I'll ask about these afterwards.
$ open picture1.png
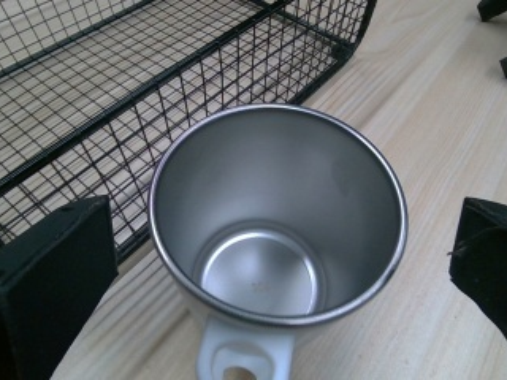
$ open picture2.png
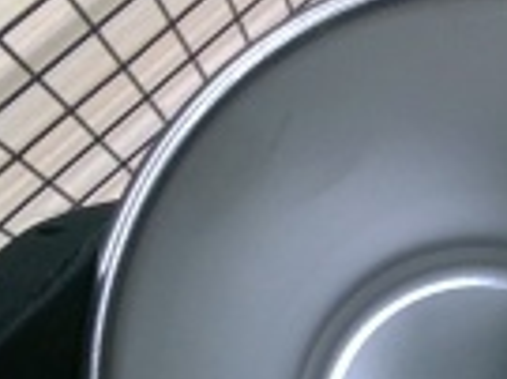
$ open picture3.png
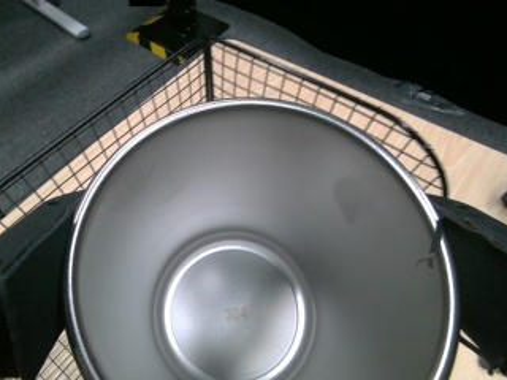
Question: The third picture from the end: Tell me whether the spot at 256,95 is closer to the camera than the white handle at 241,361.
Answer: no

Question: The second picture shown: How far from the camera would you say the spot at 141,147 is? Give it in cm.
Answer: 23.8 centimetres

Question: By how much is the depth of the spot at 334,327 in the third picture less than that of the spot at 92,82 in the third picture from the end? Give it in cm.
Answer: 18.5 centimetres

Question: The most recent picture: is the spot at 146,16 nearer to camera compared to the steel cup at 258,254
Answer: no

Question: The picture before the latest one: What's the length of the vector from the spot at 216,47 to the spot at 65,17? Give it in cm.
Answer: 4.7 centimetres

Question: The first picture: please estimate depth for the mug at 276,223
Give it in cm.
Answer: 17.9 centimetres

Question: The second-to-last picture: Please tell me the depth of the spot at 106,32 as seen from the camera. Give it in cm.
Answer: 25.3 centimetres

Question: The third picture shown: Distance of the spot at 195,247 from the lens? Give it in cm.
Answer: 11.3 centimetres

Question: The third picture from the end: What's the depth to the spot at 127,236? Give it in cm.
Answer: 21.1 centimetres

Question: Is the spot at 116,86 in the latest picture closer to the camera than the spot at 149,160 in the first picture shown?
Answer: no

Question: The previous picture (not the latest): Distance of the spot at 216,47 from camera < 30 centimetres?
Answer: yes

